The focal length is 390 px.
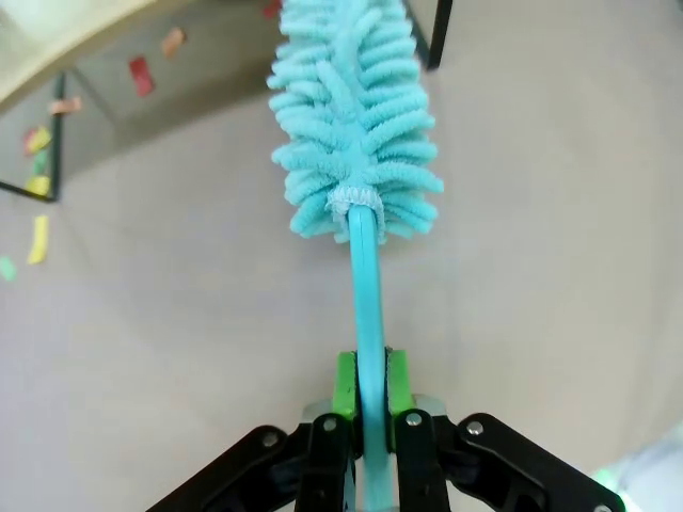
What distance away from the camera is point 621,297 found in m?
0.28

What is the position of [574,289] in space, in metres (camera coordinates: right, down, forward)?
(0.192, 0.023, 0.284)

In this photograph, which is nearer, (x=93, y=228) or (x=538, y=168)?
(x=538, y=168)

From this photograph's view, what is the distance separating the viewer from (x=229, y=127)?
1.034 ft

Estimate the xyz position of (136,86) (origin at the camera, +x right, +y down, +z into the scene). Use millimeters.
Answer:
(-214, -180, 328)

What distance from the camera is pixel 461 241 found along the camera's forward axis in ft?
0.96

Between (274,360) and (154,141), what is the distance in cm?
22.8

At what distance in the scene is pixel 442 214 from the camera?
29.7 centimetres

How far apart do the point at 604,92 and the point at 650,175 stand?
9.3 centimetres

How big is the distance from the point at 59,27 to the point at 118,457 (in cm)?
36.6

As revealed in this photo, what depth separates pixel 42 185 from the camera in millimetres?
328

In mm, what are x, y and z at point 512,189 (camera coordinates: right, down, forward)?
(137, -60, 294)

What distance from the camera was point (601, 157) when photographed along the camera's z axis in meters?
0.29

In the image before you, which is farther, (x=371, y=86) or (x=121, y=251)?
(x=121, y=251)

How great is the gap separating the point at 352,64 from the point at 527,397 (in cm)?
27.8

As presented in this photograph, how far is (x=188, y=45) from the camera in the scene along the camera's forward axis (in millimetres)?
327

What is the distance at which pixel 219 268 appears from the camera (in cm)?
30.6

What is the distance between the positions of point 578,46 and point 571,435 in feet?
1.23

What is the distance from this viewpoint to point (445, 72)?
0.30m

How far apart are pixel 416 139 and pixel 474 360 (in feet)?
0.67

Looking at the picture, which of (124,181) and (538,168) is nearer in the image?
(538,168)
